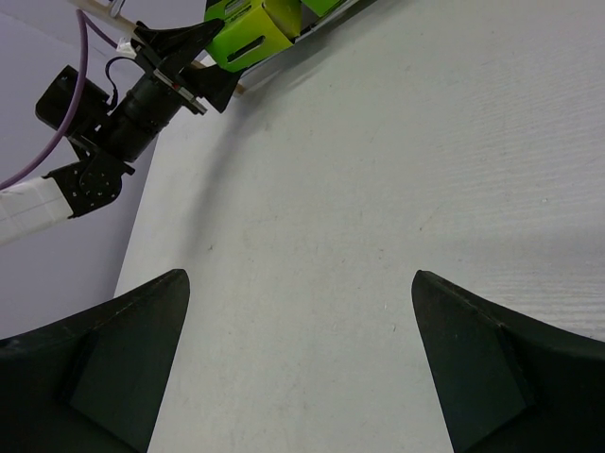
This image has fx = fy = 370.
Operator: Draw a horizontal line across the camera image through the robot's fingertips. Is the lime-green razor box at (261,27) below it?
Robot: No.
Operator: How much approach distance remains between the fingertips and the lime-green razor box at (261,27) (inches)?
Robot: 13.0 inches forward.
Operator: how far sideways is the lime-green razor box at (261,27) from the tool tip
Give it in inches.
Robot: Roughly 1.5 inches to the left for the lime-green razor box at (261,27).
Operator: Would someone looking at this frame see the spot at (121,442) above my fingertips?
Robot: No.
